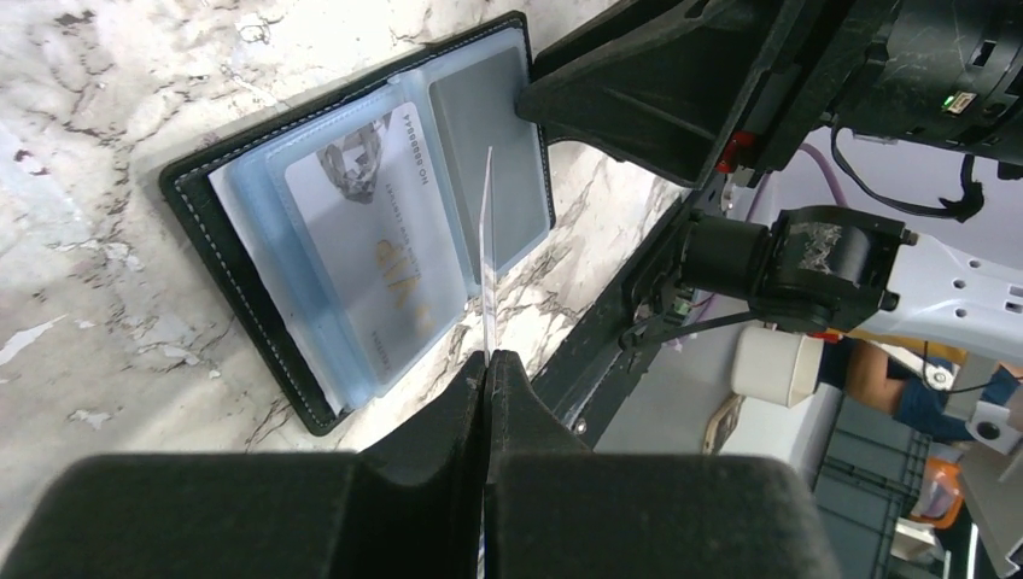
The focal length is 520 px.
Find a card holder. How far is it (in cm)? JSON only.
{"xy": [325, 204], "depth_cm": 15.3}
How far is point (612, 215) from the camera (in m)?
0.337
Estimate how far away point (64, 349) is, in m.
0.123
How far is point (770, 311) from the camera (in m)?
0.375
